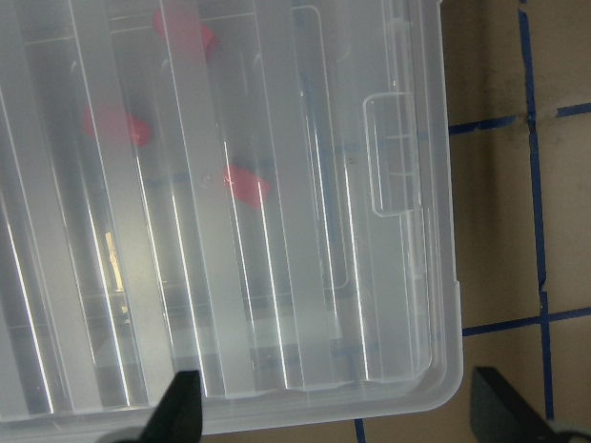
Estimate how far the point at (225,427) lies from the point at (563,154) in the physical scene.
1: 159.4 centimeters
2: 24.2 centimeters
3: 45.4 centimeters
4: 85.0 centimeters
3
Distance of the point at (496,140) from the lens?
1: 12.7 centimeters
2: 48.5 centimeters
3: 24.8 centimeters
2
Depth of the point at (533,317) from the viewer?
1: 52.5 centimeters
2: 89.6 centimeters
1
